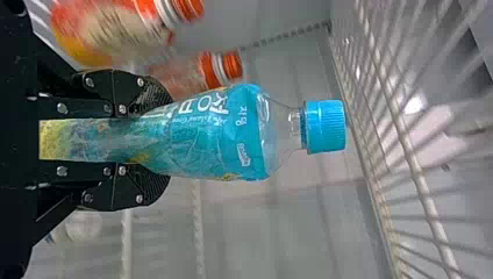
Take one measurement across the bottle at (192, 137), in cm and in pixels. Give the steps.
Physical size: about 4.7 cm
Endpoints: (192, 98), (192, 177)
Apparent size = 177 - 98 = 79 px
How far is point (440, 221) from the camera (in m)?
0.18
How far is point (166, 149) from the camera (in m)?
0.15
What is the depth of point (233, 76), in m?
0.34
